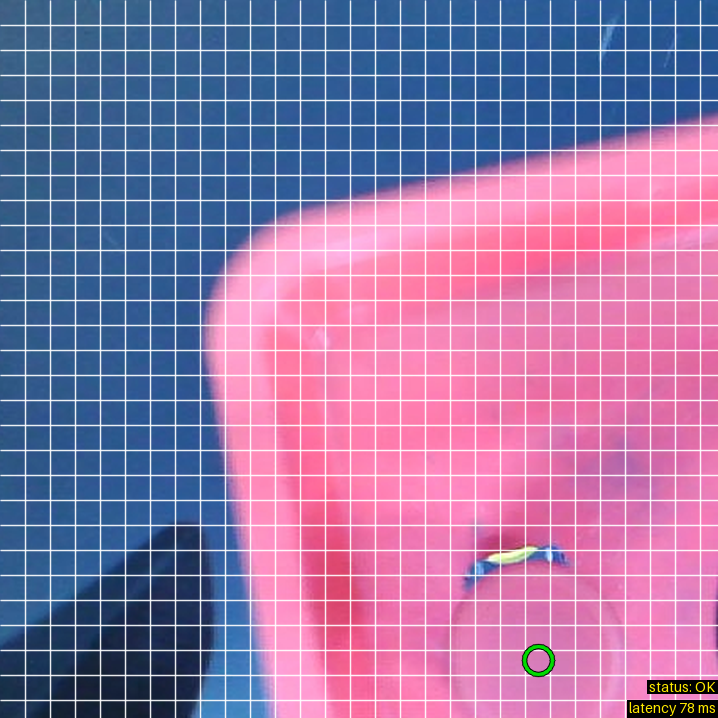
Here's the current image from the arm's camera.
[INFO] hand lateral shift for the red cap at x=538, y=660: 1.5cm to the right.
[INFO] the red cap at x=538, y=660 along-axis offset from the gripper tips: 4.4cm.
